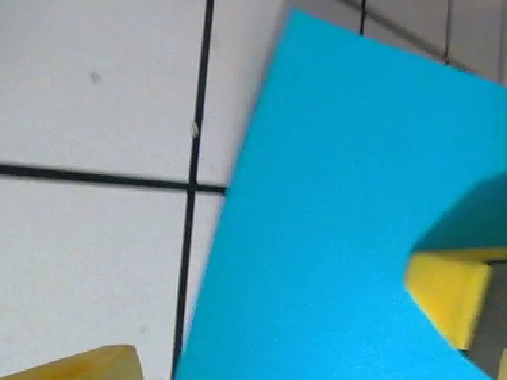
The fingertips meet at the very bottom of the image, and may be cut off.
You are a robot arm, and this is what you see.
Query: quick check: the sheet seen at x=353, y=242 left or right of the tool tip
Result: Right
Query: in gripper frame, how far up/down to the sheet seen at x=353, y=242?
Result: Down 4.4cm
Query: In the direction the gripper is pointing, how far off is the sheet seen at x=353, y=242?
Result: Roughly 10.9cm
